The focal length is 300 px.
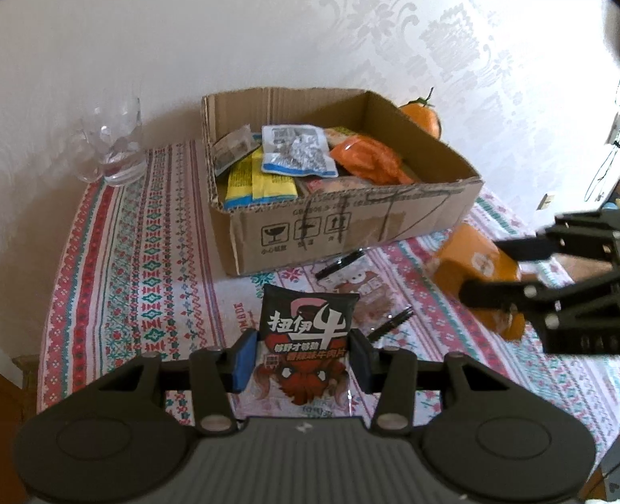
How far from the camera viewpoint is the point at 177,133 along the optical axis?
377mm

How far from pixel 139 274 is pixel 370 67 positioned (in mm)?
432

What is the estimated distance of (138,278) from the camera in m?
0.22

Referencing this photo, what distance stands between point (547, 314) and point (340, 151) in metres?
0.27

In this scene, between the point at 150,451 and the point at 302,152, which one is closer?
the point at 150,451

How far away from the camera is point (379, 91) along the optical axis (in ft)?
1.45

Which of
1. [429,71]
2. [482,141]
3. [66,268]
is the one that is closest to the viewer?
[66,268]

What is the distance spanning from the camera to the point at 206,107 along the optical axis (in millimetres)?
310

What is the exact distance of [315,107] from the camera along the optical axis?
0.40m

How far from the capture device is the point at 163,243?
0.26 m

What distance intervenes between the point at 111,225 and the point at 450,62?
59.8cm

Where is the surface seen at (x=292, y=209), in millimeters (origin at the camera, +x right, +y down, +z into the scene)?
(-12, -28, 201)

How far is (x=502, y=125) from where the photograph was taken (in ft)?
1.93

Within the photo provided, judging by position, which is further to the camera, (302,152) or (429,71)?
(429,71)

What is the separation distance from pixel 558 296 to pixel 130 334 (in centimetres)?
26.9

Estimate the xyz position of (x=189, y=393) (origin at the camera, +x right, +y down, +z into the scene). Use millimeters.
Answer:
(-78, 90, 166)

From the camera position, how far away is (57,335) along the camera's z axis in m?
0.17

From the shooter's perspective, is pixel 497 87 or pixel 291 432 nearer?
pixel 291 432

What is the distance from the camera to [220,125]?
0.37 metres

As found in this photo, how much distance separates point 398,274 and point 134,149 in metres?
0.34

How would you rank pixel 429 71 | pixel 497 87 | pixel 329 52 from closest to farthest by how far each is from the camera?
pixel 329 52 → pixel 429 71 → pixel 497 87

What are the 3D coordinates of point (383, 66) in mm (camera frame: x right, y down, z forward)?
(120, -303, 410)

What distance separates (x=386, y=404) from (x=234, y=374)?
0.05m
